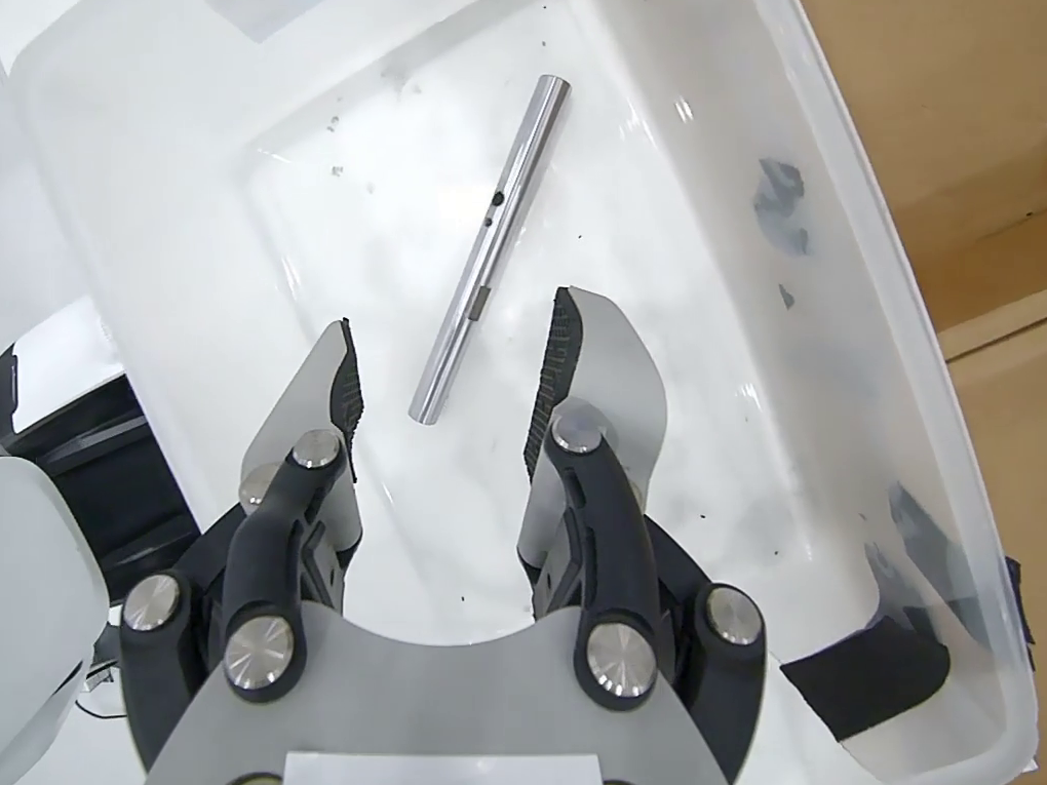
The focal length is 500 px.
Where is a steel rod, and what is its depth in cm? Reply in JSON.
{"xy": [493, 241], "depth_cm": 21.5}
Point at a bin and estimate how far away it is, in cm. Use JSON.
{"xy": [818, 128], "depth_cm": 10.2}
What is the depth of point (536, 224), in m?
0.210
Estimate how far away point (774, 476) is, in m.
0.198
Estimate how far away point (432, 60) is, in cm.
21.1
